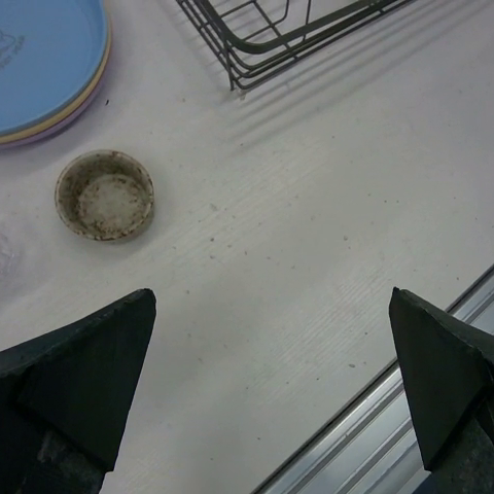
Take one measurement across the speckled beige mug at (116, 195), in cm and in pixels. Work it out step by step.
True size ≈ 7.1 cm
Opposite edges: (56, 195), (153, 195)
Size in pixels = 153 - 56 = 97 px
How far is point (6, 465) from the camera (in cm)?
7.4
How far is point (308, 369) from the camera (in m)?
0.353
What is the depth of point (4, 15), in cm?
33.3
